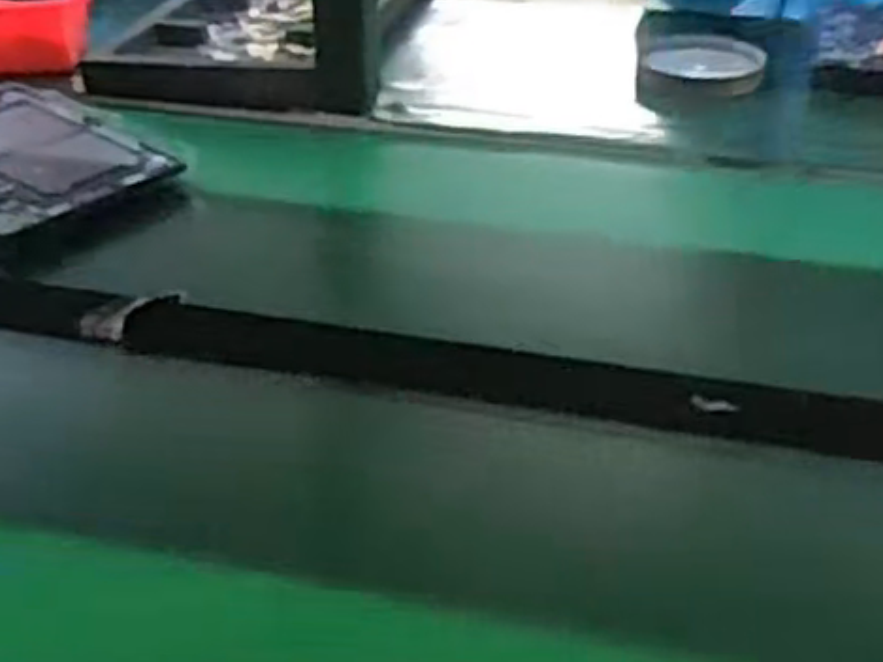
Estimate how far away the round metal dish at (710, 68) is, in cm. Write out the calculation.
Edge pixels: (638, 61), (766, 68)
True size: about 11.3 cm
Apparent size = sqrt((766 - 638)^2 + (68 - 61)^2) = 128 px
Focal length: about 1220 px
Distance from the camera = focal length * true size / apparent size = 1220 * 11.3 / 128 = 107.7 cm
